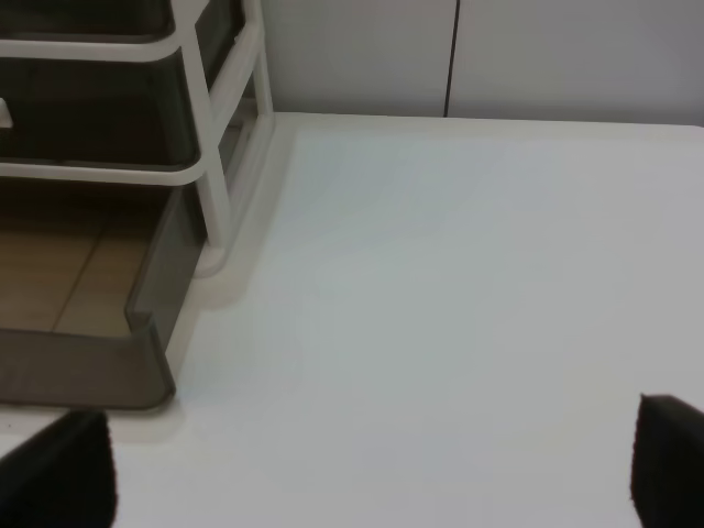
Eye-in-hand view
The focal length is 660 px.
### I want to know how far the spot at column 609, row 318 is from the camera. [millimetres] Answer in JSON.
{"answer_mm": 484}

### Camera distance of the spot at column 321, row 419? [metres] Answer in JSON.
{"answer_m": 0.430}

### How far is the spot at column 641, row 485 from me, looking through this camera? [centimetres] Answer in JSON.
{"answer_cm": 12.0}

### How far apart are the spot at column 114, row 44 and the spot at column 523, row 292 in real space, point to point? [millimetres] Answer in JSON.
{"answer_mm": 326}

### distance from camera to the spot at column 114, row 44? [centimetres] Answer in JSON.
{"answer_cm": 38.2}

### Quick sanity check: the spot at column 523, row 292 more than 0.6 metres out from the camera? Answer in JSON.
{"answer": false}

